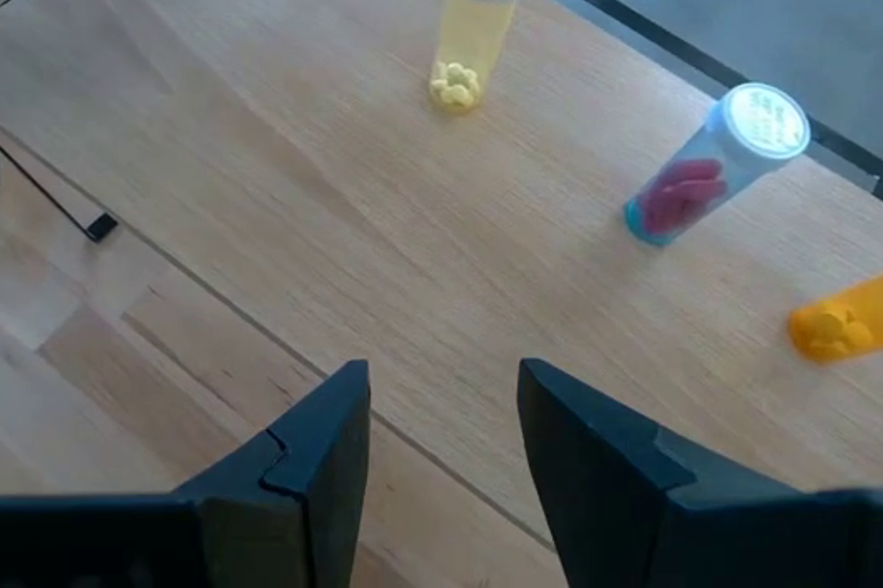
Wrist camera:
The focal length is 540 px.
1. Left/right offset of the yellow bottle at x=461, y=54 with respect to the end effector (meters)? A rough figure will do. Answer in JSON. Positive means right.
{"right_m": 0.01}
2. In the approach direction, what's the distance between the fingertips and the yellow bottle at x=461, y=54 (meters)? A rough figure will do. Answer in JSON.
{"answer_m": 0.12}
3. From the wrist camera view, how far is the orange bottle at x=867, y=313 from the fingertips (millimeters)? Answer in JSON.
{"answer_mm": 155}
